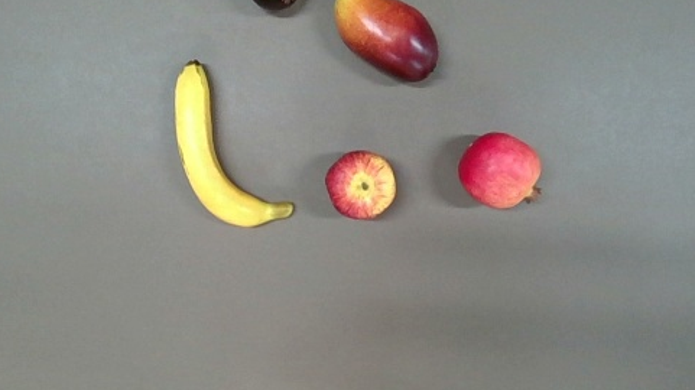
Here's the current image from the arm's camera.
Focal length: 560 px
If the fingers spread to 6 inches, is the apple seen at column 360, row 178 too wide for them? No
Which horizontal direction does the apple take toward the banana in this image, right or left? Left
